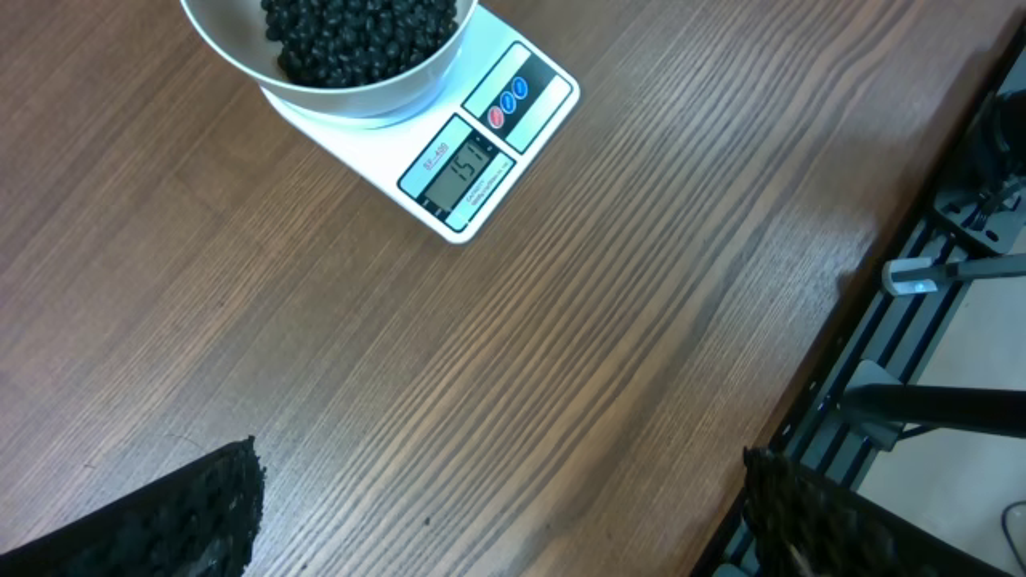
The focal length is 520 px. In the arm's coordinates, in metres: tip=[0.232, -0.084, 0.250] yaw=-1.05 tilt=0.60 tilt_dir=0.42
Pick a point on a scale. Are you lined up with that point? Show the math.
Scale: at (446, 151)
Going straight down, the gripper lands at: (487, 394)
Error right in the picture ~ -0.031 m
Error up in the picture ~ 0.164 m
Picture right, in the arm's axes = (cos(yaw), sin(yaw)) = (cos(-1.05), sin(-1.05)) = (0.498, -0.867)
Picture up, in the arm's axes = (-sin(yaw), cos(yaw)) = (0.867, 0.498)
Move = error right * picture right + error up * picture up = -0.031 * (0.498, -0.867) + 0.164 * (0.867, 0.498) = (0.127, 0.109) m
Goal = tip + move = (0.232, -0.084) + (0.127, 0.109) = (0.359, 0.025) m
Distance to move = sqrt(0.127**2 + 0.109**2) = 0.167 m
Lined up (within 0.02 m)? 0.167 >= 0.02, so no
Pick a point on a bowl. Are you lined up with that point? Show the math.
Bowl: at (230, 24)
Going straight down, the gripper lands at: (487, 394)
Error right in the picture ~ -0.156 m
Error up in the picture ~ 0.215 m
Picture right, in the arm's axes = (cos(yaw), sin(yaw)) = (cos(-1.05), sin(-1.05)) = (0.498, -0.867)
Picture up, in the arm's axes = (-sin(yaw), cos(yaw)) = (0.867, 0.498)
Move = error right * picture right + error up * picture up = -0.156 * (0.498, -0.867) + 0.215 * (0.867, 0.498) = (0.109, 0.242) m
Goal = tip + move = (0.232, -0.084) + (0.109, 0.242) = (0.341, 0.158) m
Distance to move = sqrt(0.109**2 + 0.242**2) = 0.265 m
Lined up (within 0.02 m)? 0.265 >= 0.02, so no
